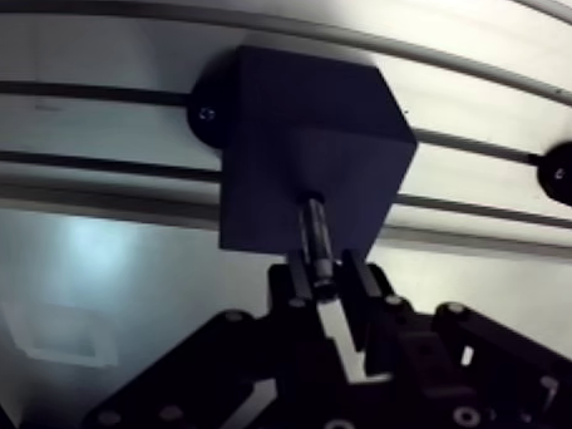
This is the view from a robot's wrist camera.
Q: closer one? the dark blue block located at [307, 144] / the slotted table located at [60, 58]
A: dark blue block
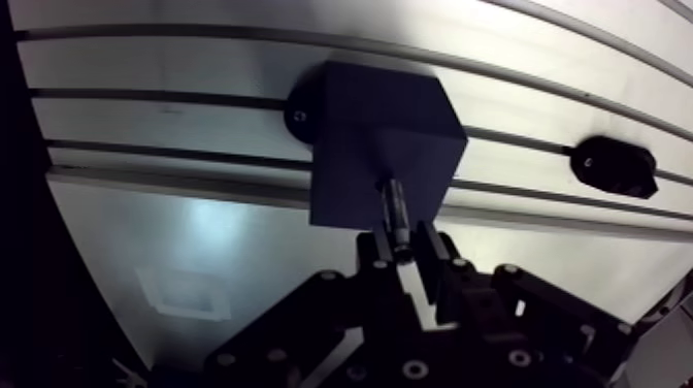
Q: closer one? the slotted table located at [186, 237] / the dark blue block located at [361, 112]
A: dark blue block
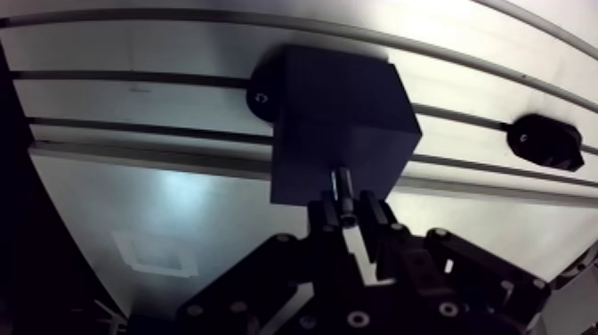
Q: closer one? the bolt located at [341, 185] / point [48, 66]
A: bolt located at [341, 185]
